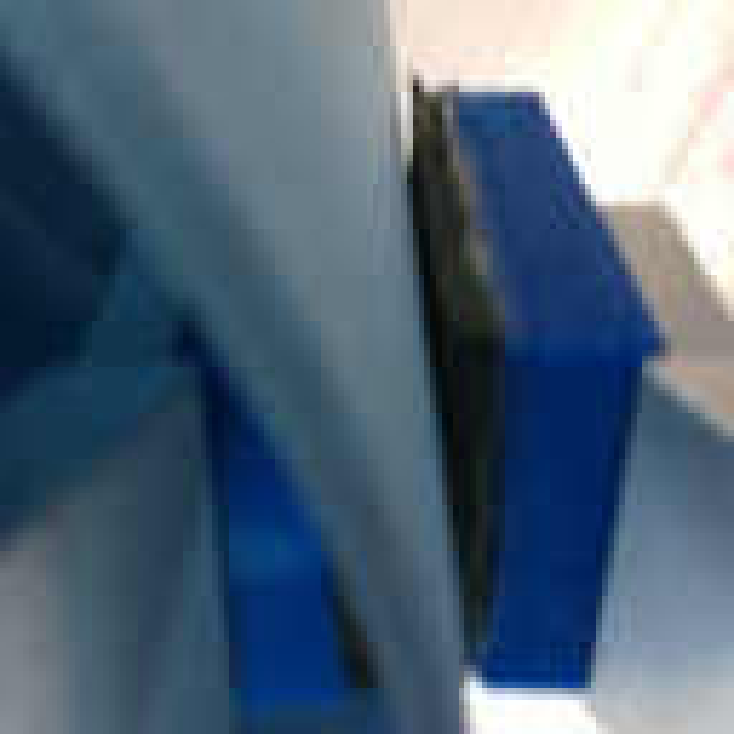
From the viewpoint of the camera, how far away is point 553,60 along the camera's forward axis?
274 mm

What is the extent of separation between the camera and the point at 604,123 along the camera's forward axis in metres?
0.278

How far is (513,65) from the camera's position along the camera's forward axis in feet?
0.901

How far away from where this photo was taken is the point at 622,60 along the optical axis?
273mm

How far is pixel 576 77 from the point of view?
275 mm

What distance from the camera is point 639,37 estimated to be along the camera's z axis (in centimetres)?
27.1

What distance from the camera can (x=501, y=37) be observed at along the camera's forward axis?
0.273 meters

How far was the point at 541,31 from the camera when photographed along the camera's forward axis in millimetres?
272

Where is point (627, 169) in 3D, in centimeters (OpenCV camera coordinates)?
(10.2, -5.7, 27.9)

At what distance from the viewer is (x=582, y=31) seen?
0.271 meters
